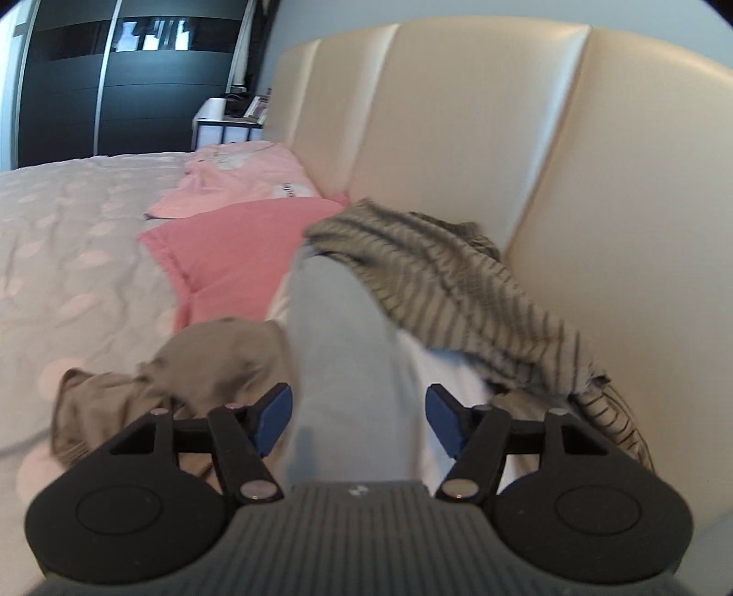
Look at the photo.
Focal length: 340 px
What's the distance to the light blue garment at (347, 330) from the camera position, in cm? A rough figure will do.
21 centimetres
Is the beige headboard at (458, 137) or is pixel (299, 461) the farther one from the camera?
The beige headboard at (458, 137)
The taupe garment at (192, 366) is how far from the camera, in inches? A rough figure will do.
9 inches
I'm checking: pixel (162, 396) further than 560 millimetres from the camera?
No
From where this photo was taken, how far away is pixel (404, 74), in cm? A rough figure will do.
54 centimetres
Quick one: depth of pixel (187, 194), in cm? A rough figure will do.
69 centimetres
